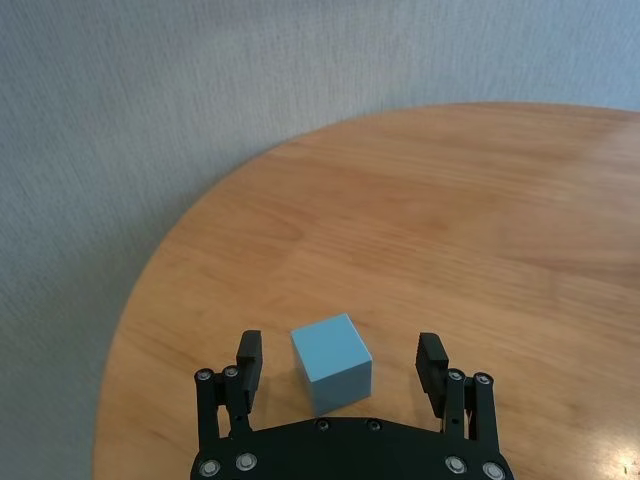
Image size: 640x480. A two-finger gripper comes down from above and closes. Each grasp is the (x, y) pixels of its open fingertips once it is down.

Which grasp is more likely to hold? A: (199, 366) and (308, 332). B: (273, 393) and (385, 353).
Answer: B

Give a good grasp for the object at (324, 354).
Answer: [[281, 391], [379, 356]]

